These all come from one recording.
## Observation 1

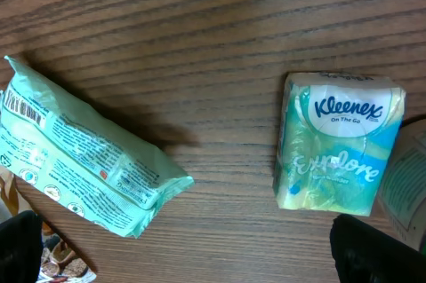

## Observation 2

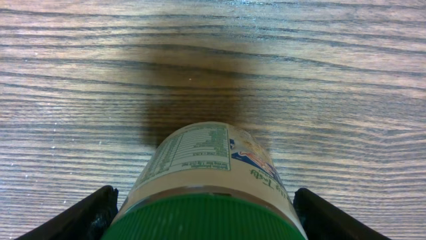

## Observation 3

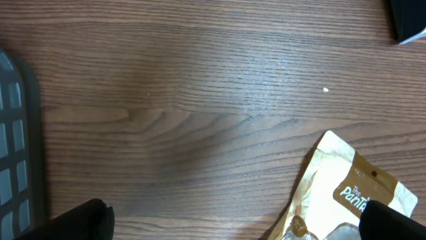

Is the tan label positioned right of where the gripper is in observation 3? Yep.
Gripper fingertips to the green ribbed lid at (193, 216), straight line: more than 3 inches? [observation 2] Nope.
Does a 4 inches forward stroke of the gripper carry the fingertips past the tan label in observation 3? Nope.
